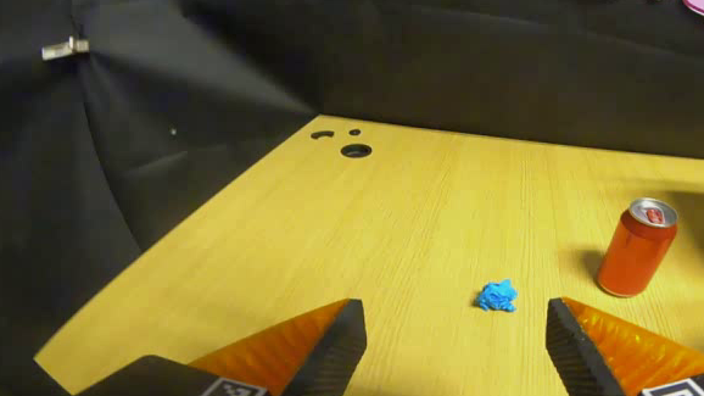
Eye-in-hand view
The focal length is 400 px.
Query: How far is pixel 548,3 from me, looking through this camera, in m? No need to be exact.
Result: Approximately 0.47 m.
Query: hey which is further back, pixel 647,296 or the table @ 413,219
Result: It's the table @ 413,219.
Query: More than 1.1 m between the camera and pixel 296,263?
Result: No
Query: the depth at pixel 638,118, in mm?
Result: Pixel 638,118 sits about 543 mm away.
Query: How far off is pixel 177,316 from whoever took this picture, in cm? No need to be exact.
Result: It's 37 cm away.
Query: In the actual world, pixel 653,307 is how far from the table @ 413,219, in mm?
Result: Just about 321 mm.
